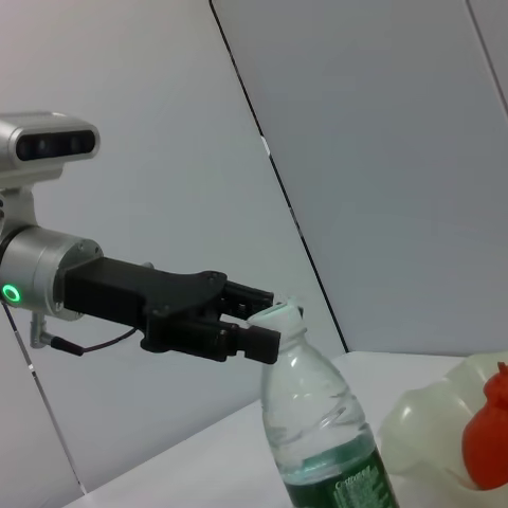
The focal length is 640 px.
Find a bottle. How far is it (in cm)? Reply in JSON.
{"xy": [321, 439], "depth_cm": 36.2}
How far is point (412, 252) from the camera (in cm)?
75.9
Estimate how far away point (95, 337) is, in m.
0.836
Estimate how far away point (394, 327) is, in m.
0.844
